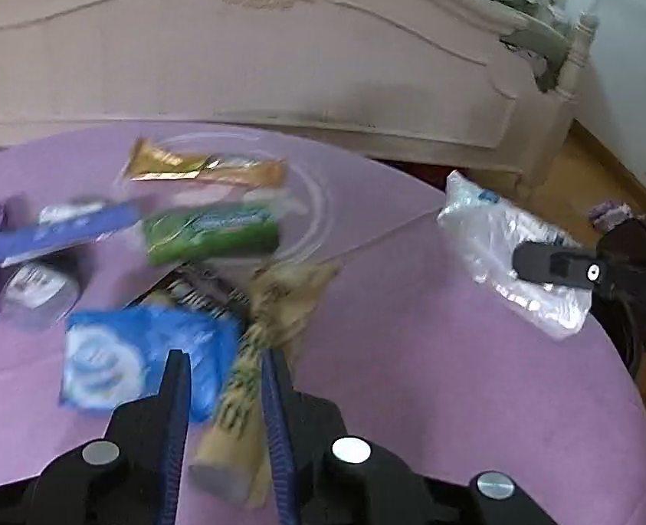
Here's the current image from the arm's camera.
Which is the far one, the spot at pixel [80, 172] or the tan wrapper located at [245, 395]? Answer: the spot at pixel [80, 172]
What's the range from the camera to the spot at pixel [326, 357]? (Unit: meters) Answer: 0.250 m
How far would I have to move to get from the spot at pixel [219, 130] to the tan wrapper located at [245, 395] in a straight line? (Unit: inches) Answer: 10.6 in
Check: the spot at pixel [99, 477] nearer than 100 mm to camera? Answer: yes
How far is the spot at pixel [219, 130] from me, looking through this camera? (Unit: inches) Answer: 15.0 in
